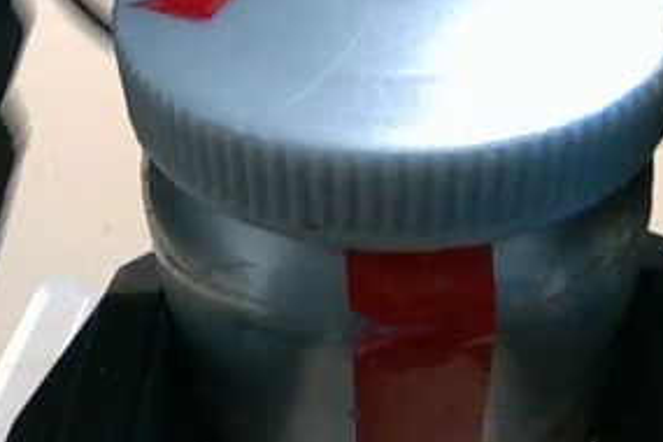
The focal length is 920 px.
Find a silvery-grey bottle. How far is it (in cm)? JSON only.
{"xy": [403, 68], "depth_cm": 8.3}
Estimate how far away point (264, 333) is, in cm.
9.5
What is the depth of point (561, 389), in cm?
10.5
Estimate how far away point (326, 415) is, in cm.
9.9
